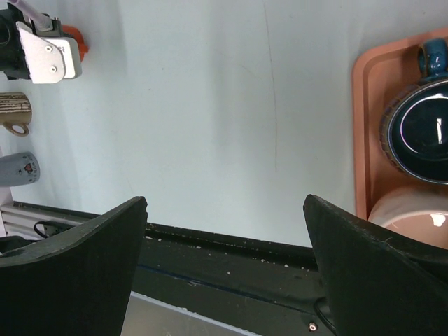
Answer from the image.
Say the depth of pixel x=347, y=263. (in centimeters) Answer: 9.7cm.
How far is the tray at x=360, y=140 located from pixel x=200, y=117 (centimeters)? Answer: It comes to 19.9cm.
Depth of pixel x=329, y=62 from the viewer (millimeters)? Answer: About 280mm.
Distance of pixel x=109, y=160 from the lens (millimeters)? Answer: Estimated at 469mm.
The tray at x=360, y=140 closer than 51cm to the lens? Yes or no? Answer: yes
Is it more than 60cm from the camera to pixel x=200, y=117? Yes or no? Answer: no
